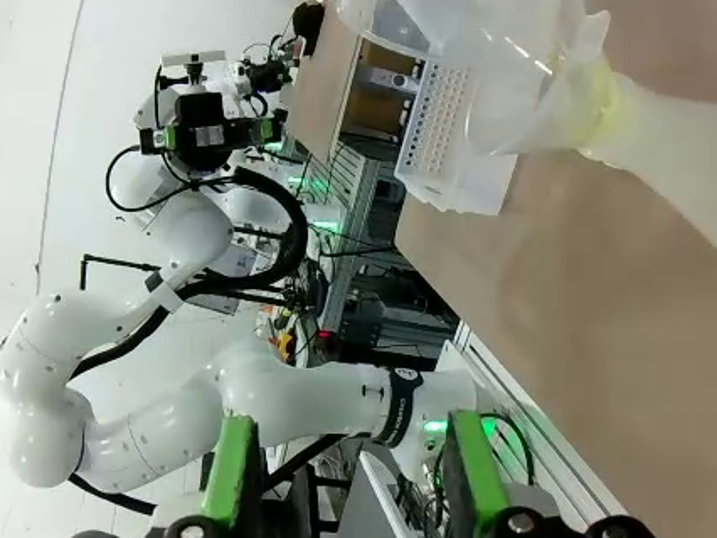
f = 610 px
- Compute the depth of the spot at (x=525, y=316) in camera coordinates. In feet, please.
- That's 2 feet.
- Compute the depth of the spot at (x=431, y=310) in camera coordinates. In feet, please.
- That's 8 feet.
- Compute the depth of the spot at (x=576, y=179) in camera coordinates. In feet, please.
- That's 2 feet.
